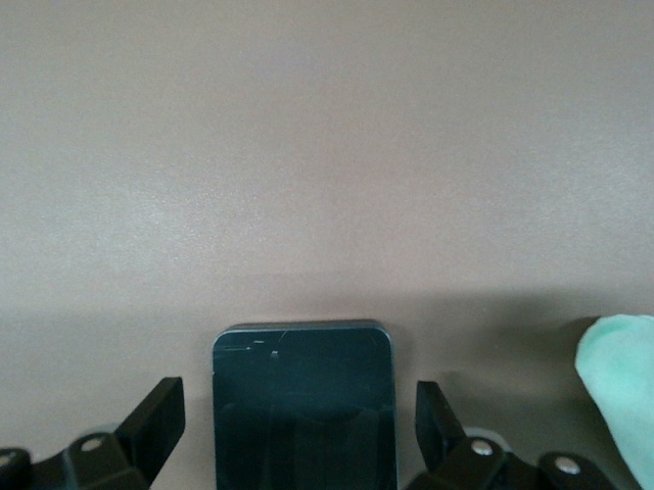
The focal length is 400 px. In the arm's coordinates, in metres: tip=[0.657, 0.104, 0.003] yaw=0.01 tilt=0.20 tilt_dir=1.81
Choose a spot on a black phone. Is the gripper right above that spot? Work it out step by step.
Black phone: at (304, 408)
Going straight down, the gripper lands at: (303, 390)
Gap right in the picture ≈ 0.000 m
Gap up in the picture ≈ -0.007 m
Picture right, in the arm's axes = (cos(yaw), sin(yaw)) = (cos(0.01), sin(0.01)) = (1.000, 0.010)
Picture up, in the arm's axes = (-sin(yaw), cos(yaw)) = (-0.010, 1.000)
Move = gap right × picture right + gap up × picture up = 0.000 × (1.000, 0.010) + (-0.007) × (-0.010, 1.000) = (0.000, -0.007) m
Target = tip + move = (0.657, 0.104) + (0.000, -0.007) = (0.657, 0.097) m
Length of the move = √(0.000² + (-0.007)²) = 0.007 m
Lined up (within 0.02 m)? 0.007 < 0.02, so yes
